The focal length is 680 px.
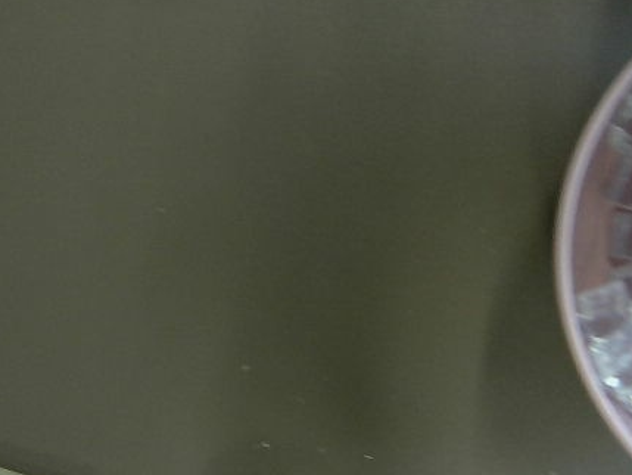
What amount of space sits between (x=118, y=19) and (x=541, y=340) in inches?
10.52

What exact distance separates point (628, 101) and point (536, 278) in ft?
0.328

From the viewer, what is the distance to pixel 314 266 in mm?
344

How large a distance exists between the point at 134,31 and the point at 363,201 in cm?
14.7

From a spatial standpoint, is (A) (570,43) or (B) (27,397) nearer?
(A) (570,43)

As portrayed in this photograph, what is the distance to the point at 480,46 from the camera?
32.9cm

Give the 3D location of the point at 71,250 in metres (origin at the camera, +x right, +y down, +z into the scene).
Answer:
(-0.129, 0.007, 0.360)

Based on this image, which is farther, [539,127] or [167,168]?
[167,168]

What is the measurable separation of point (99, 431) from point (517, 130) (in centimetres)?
26.4

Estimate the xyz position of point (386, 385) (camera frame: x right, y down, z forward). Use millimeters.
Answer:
(35, 74, 342)

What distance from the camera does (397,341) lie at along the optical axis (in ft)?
1.116

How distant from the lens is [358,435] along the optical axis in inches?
13.57

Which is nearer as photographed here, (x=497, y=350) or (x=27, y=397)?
(x=497, y=350)

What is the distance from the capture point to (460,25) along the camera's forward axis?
330 millimetres

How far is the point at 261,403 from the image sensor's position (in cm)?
35.1

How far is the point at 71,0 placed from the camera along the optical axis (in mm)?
353

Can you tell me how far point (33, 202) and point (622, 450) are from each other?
32.2 centimetres

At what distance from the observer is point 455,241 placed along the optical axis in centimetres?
33.4

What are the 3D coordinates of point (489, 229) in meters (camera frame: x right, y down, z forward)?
(0.085, -0.004, 0.331)

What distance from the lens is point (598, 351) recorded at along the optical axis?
0.266m

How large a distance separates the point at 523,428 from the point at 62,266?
24.9cm
